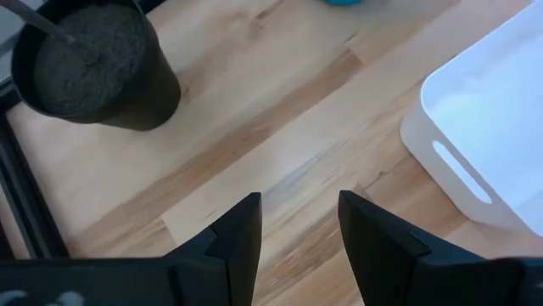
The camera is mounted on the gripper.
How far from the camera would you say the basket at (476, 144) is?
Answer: Approx. 10.9 in.
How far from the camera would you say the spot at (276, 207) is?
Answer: Approx. 11.4 in.
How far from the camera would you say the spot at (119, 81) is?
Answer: Approx. 9.3 in.
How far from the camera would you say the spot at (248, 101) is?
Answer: Approx. 12.5 in.
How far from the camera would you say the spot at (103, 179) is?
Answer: Approx. 12.3 in.
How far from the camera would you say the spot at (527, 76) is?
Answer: Approx. 11.0 in.
